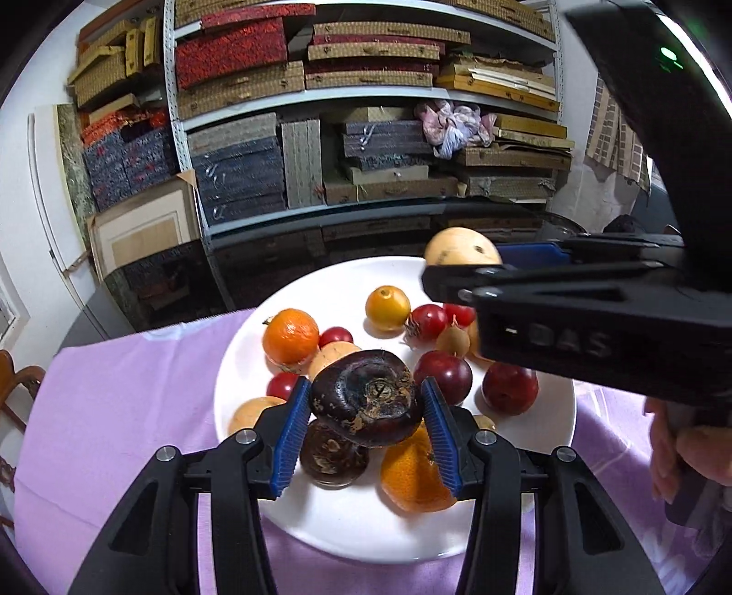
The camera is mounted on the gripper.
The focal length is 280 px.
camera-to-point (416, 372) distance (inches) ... 6.9
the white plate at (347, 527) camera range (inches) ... 4.6
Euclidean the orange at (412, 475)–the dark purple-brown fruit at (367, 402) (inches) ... 1.9
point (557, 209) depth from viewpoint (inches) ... 53.1
